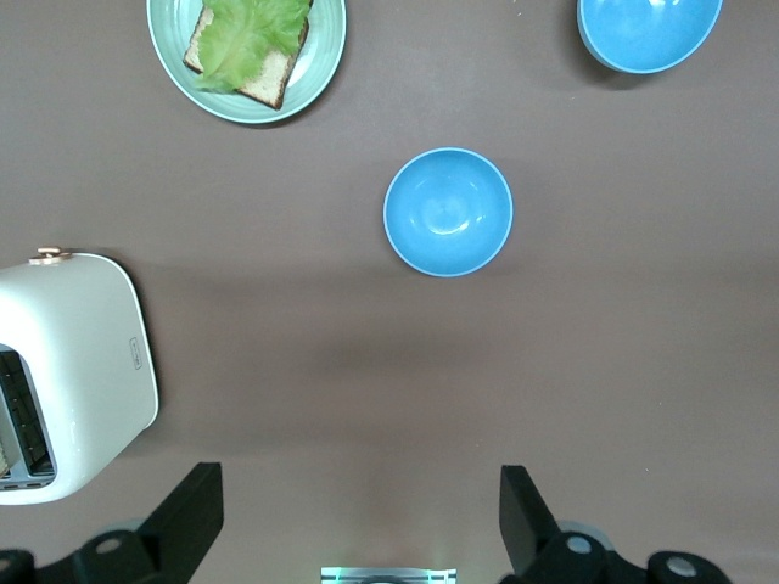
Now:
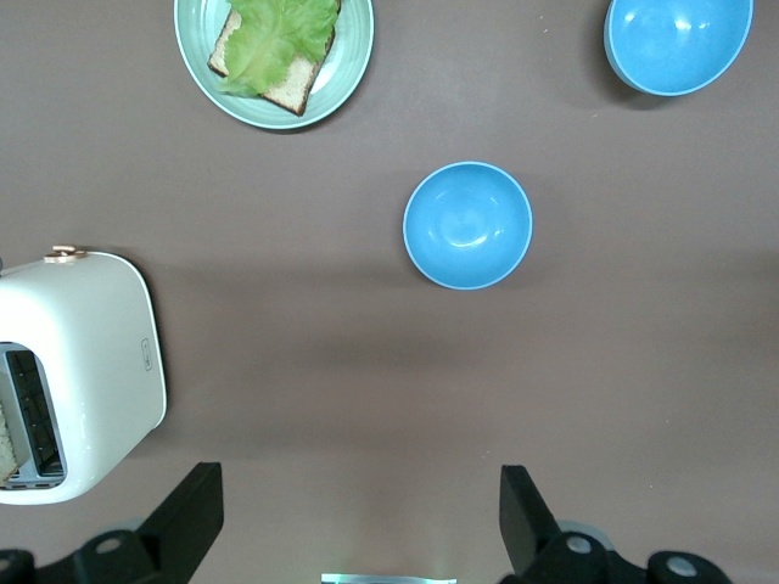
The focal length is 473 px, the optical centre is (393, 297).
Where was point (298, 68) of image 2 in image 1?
[273, 62]
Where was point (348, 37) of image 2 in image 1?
[322, 28]
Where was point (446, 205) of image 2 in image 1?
[427, 193]
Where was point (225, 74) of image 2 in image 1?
[201, 71]
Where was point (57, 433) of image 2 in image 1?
[46, 433]
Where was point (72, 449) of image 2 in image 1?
[62, 448]
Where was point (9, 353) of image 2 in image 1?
out of view
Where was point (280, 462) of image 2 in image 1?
[274, 458]
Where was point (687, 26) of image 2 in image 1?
[660, 3]
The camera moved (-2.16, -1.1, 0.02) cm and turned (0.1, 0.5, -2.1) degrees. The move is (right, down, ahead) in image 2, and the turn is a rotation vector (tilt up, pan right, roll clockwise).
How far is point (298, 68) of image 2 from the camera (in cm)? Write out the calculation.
Match in image 1: (273, 62)
Lens distortion: small
Corrected for the turn = (273, 62) rotated by (-0.1, -0.5, 2.1) degrees = (277, 58)
Parallax in x = 277 - 298 = -21 px
Pixels from centre = 277 - 393 = -116 px
Depth = (focal length · move right - pixels from centre · move ahead) / parallax = (473 · (-2.16) - (-116) · 0.02) / (-21) = (-1021.68 - (-2.32)) / (-21) = -1019.36 / (-21) = 48.5 cm
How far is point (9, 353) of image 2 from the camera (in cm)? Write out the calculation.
Match in image 1: out of view, so can't triangulate
Depth ≈ 41.8 cm
